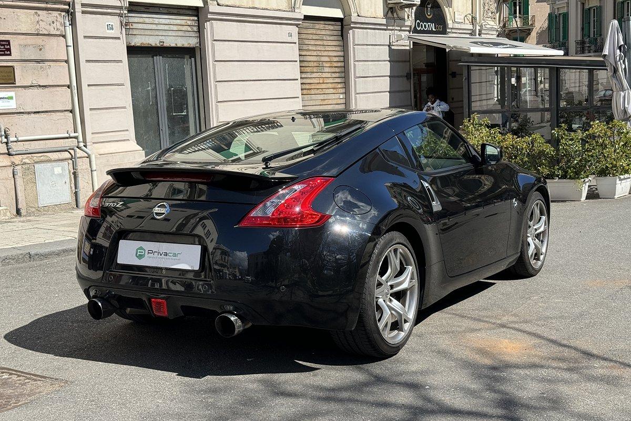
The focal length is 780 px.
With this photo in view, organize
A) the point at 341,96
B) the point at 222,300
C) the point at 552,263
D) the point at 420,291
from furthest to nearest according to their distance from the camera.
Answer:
the point at 341,96 > the point at 552,263 > the point at 420,291 > the point at 222,300

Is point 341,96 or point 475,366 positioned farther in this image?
point 341,96

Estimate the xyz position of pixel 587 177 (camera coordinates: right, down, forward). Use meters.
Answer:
(4.08, -0.49, 11.77)

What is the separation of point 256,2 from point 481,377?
12933 mm

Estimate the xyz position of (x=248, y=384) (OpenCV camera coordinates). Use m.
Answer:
(-0.34, 0.88, 3.96)

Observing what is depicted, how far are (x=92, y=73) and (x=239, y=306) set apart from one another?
9537mm

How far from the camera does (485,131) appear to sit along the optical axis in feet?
41.4

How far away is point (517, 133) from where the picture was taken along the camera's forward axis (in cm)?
1390

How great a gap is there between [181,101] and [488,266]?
400 inches

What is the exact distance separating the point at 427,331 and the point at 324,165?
1.38m

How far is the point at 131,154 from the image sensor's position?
13.0 m

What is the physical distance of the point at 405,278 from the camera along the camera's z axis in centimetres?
443

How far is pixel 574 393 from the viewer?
373 cm

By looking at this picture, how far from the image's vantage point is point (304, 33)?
57.7 feet

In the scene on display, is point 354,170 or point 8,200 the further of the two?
point 8,200

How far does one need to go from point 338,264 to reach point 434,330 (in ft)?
4.12

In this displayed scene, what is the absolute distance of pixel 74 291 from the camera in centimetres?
632

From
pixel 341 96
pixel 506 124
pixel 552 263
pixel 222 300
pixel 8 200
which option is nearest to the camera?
pixel 222 300

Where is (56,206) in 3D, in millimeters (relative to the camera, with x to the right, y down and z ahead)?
(-3857, -59, 11664)

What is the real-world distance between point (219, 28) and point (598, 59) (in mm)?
7115

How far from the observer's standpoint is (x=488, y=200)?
5344 millimetres

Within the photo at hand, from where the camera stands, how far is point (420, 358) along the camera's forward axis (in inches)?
171

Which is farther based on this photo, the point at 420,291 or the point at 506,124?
the point at 506,124
